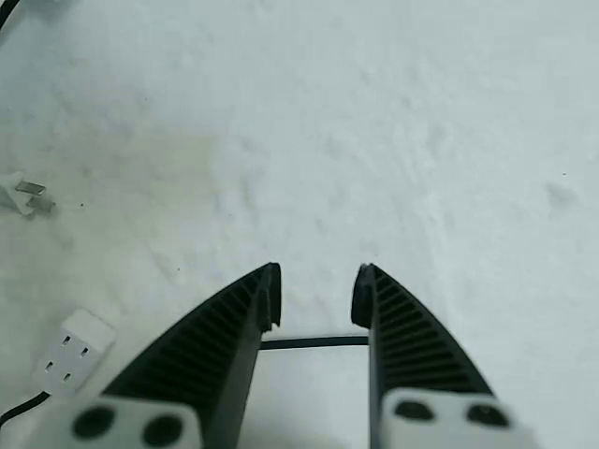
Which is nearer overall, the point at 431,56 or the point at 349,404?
the point at 431,56

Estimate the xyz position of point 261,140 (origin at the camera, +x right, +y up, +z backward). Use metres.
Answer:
(-0.018, 0.042, -0.229)

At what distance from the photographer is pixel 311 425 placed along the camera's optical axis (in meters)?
0.272

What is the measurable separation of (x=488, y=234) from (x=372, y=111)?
0.090 m

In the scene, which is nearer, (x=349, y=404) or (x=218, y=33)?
(x=218, y=33)

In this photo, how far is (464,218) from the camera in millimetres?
229

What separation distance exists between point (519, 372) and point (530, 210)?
0.096 meters

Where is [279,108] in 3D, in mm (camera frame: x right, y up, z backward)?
(-8, 58, -224)

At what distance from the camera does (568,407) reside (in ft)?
0.814

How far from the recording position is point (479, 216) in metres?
0.227

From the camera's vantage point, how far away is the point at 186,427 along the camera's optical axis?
0.238 ft

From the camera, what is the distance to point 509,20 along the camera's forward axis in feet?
0.663

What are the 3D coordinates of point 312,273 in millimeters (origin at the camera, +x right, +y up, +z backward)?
(10, -32, -246)

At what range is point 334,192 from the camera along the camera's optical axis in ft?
0.761

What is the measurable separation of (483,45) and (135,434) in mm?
216

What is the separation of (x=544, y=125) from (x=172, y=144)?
192 mm

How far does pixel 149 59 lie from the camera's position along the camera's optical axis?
224 millimetres

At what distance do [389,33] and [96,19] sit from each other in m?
0.150

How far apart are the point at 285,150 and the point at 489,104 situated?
0.344 feet

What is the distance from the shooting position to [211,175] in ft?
0.774
